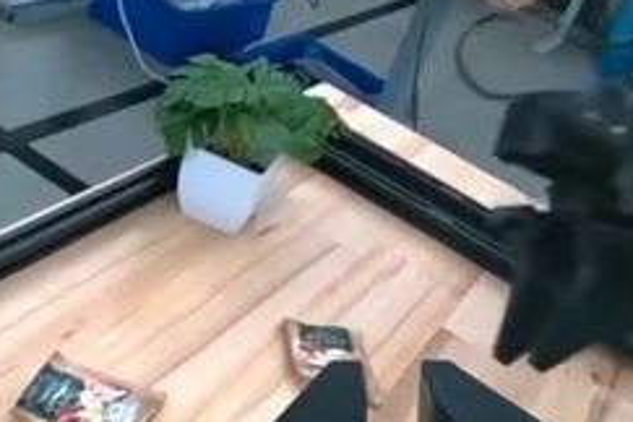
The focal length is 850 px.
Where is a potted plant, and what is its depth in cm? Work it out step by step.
Pixel: (238, 118)
Edges: (181, 174), (289, 76)
Span in the image = √((289 − 181)² + (174 − 76)²) = 146 px
Actual span ≈ 11.3 cm
Distance from the camera = focal length × actual span ÷ span in the image = 850 × 11.3 ÷ 146 = 65.8 cm
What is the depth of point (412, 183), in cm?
83.4
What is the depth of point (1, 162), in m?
2.145
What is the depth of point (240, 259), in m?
0.673
